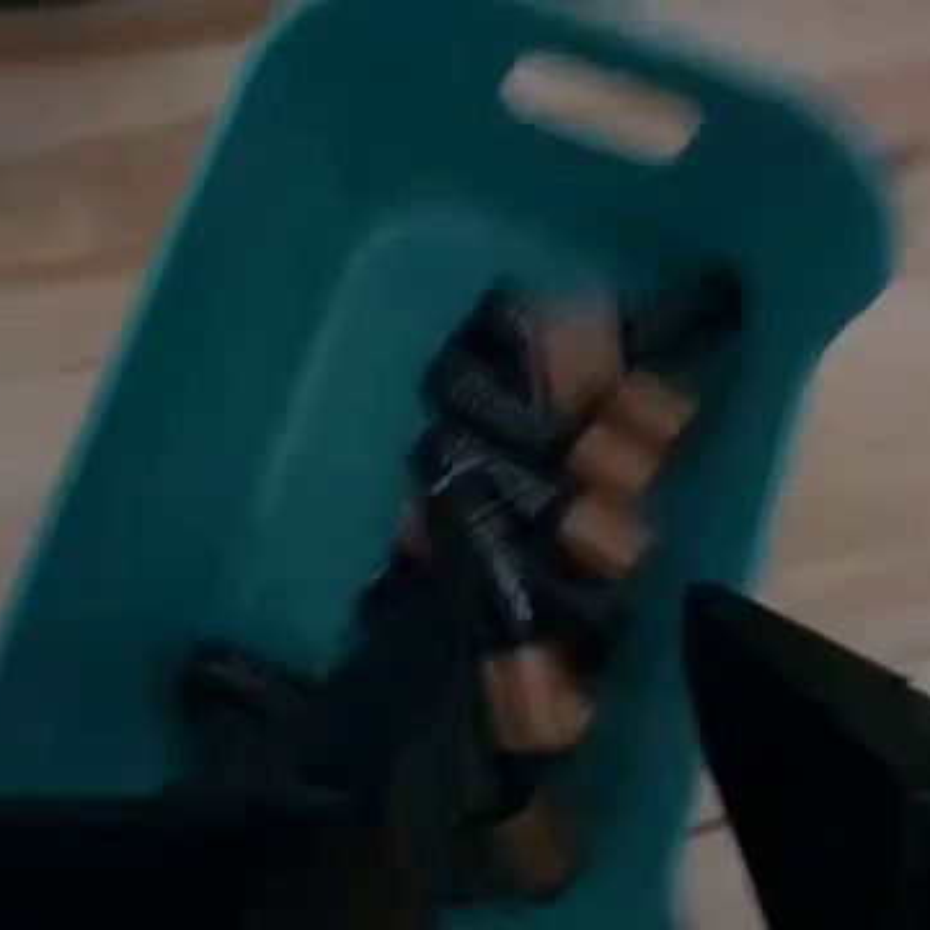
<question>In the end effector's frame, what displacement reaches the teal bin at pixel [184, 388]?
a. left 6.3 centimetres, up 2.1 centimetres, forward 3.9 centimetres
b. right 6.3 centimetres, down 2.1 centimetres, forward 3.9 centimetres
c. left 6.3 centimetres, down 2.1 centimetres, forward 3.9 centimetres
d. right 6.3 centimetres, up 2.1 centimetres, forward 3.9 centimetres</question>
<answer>a</answer>
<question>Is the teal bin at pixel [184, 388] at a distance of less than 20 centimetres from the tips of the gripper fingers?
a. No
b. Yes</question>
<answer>b</answer>
